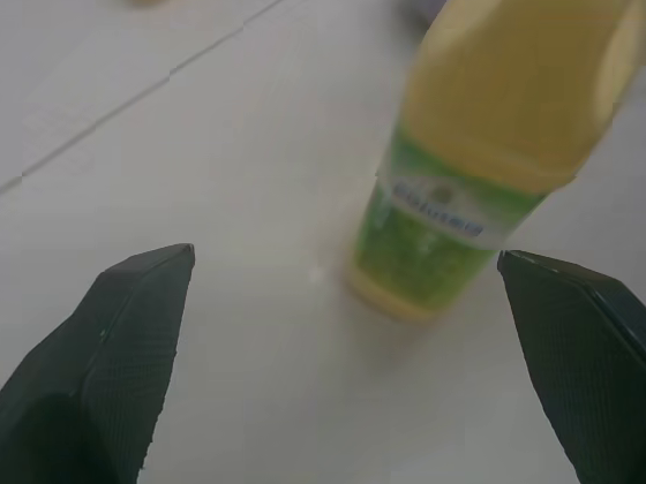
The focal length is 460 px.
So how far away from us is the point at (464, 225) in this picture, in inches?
Around 6.0 in.

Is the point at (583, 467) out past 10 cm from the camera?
No.

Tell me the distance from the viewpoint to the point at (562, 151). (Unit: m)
Around 0.123 m.

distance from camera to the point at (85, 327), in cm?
Around 6.3 cm.

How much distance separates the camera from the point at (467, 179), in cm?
Around 13.6 cm.

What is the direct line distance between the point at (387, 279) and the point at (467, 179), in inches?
Around 2.9 in.

